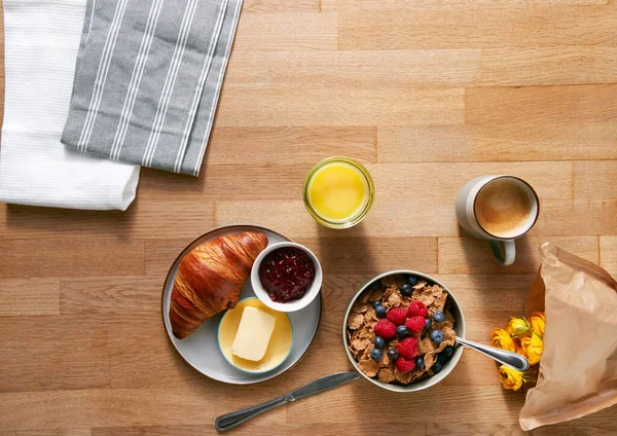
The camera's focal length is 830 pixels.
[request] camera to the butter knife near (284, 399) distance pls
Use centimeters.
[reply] 108.0
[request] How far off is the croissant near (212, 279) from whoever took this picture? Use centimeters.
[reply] 101.8
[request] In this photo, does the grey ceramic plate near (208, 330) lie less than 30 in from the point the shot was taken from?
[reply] no
